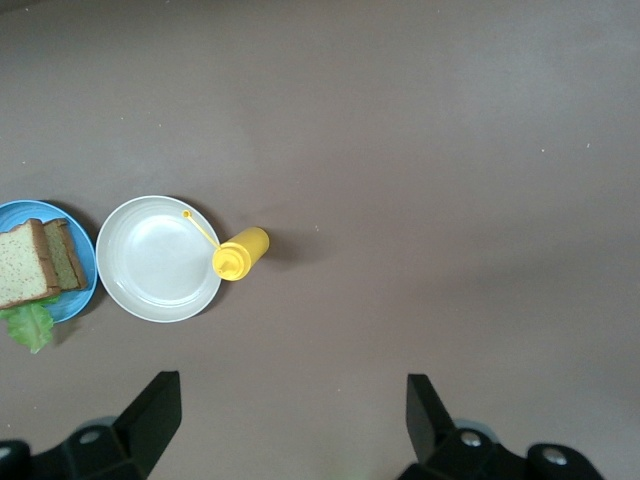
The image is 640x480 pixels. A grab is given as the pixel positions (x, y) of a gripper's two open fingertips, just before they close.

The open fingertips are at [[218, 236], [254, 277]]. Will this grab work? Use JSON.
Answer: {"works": true}

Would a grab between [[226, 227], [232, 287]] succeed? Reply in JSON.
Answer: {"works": true}

